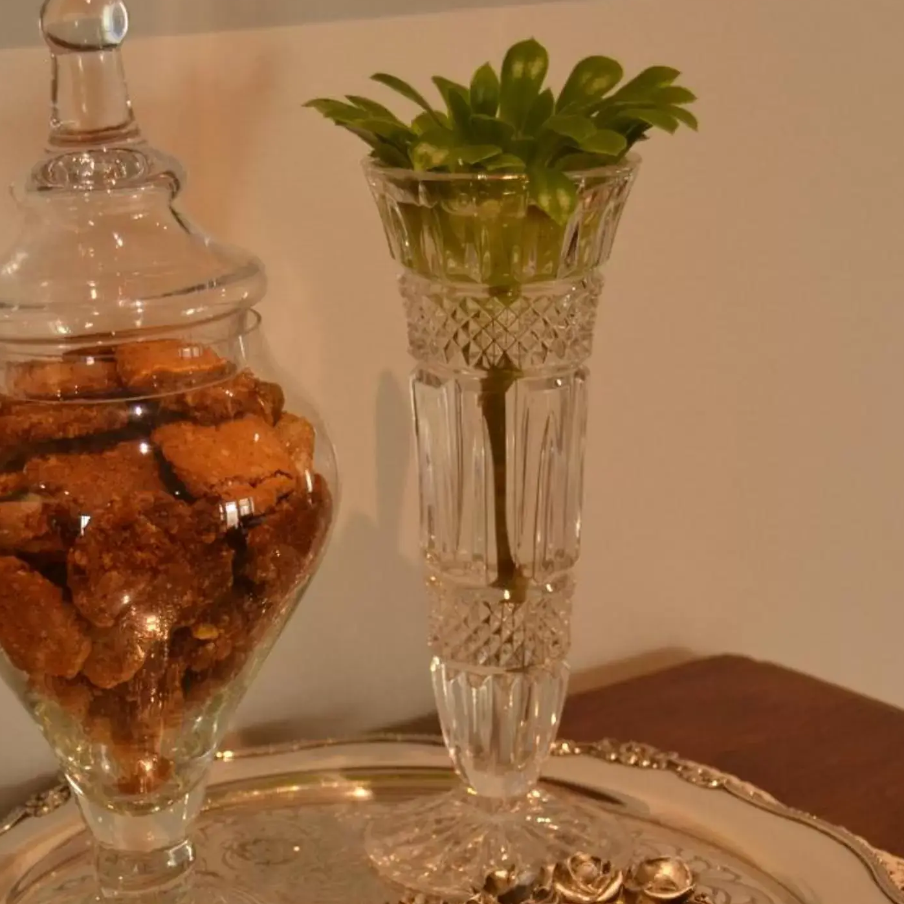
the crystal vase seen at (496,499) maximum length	9.8 in
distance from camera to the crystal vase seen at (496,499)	36.8 in
